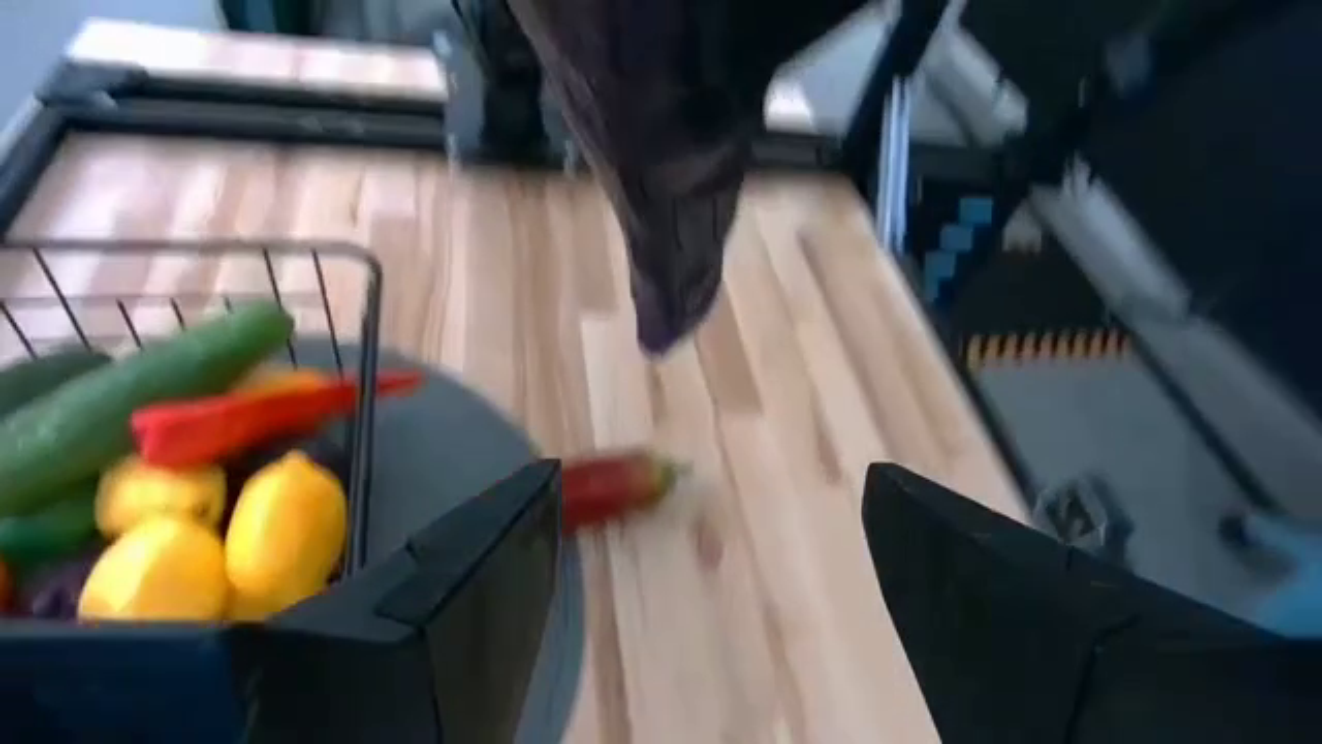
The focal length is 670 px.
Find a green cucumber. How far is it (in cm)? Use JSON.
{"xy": [44, 536], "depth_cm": 31.4}
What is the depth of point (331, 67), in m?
0.66
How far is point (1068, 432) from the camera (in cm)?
174.7
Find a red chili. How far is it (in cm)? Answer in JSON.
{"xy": [612, 484], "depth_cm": 40.5}
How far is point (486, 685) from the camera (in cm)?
7.2
